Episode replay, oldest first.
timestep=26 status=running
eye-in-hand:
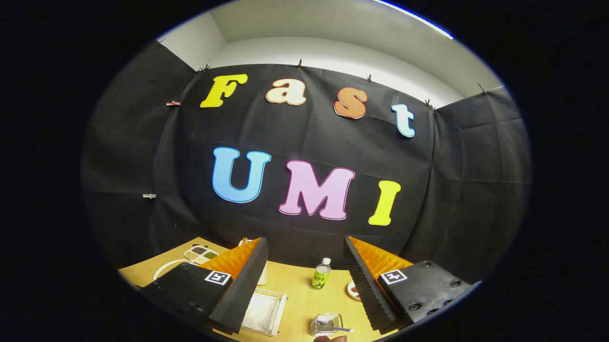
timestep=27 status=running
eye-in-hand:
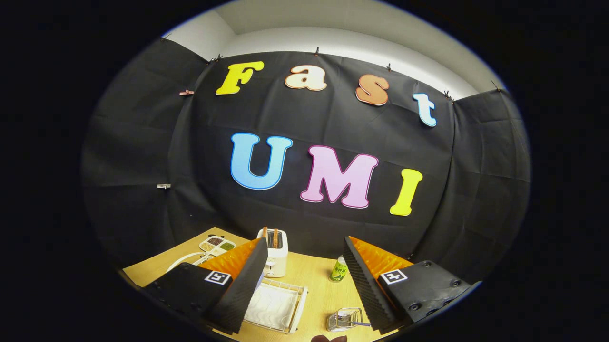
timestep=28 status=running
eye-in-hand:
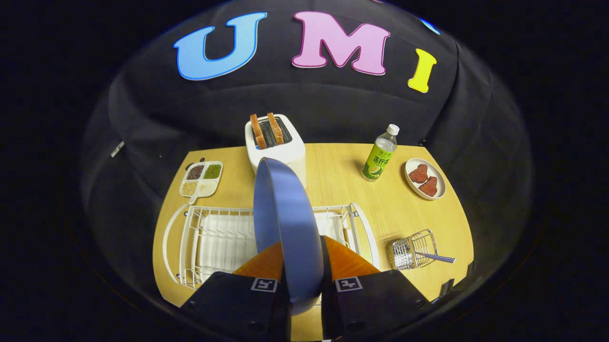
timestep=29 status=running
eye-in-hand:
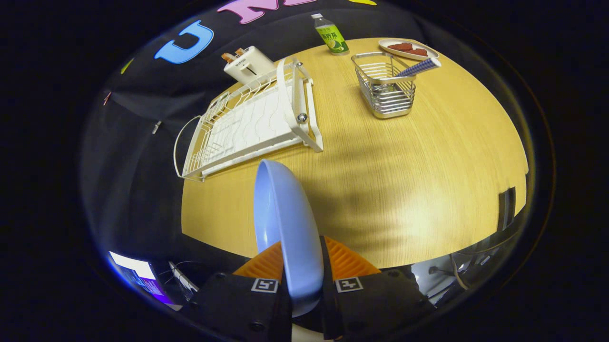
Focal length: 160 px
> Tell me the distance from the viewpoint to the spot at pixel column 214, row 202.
Roughly 35.1 cm.
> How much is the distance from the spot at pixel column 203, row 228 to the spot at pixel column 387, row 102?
Roughly 54.1 cm.
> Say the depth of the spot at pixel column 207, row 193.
Roughly 37.8 cm.
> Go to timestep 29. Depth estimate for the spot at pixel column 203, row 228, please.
Roughly 35.2 cm.
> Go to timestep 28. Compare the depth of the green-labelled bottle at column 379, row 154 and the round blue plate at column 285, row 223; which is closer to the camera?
The round blue plate.
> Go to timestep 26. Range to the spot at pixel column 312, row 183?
Roughly 76.9 cm.
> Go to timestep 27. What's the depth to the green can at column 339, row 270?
Roughly 47.9 cm.
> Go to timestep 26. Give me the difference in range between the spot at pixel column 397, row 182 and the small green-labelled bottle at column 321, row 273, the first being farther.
Roughly 33.7 cm.
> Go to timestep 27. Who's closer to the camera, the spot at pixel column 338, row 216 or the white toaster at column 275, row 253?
The white toaster at column 275, row 253.
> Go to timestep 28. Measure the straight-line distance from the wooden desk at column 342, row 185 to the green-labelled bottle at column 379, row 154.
Roughly 15.2 cm.
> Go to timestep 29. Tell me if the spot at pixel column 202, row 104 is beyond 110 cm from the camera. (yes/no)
No.
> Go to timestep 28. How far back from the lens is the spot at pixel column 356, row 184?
Roughly 46.3 cm.
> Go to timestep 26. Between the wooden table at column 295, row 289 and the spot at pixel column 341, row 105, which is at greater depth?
The spot at pixel column 341, row 105.
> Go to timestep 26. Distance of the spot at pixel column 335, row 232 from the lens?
Roughly 77.9 cm.
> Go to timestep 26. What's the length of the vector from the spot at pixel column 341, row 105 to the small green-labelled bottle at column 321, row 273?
Roughly 96.2 cm.
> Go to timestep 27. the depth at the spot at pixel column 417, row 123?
Roughly 69.5 cm.
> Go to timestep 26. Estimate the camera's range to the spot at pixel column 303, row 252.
Roughly 75.9 cm.
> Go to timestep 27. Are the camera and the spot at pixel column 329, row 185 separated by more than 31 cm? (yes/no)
Yes.
